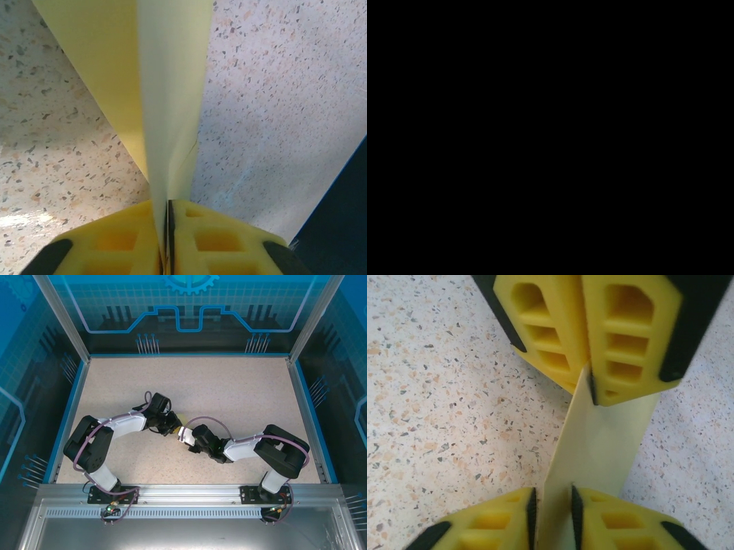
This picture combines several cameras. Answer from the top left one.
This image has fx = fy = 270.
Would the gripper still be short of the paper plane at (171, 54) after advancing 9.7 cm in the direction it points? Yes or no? No.
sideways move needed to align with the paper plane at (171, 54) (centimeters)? Estimate: 0.1 cm right.
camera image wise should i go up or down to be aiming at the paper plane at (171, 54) Move the hand up.
